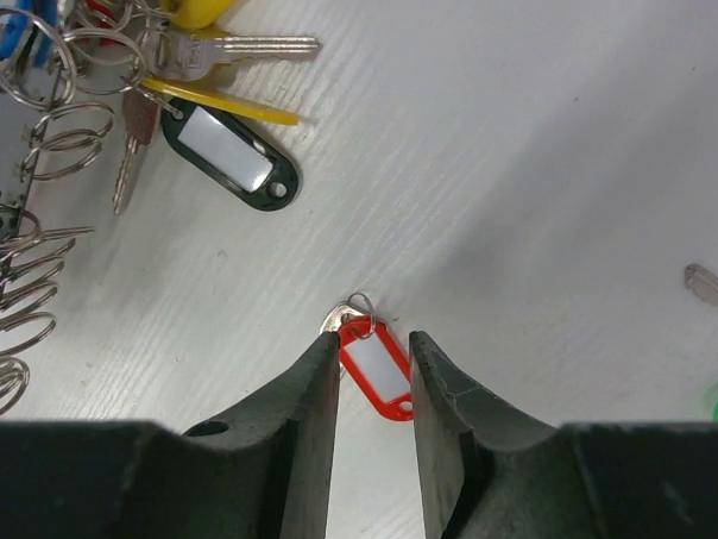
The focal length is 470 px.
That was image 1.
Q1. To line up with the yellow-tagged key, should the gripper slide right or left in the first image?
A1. left

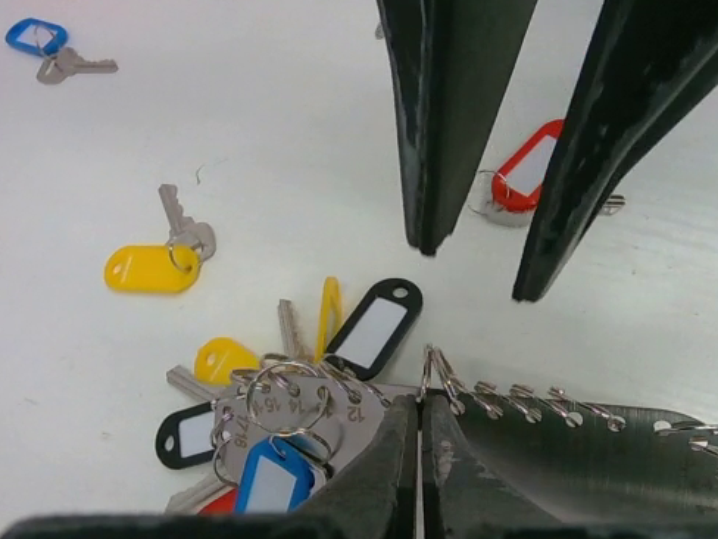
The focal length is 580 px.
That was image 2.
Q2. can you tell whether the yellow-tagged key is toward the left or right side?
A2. left

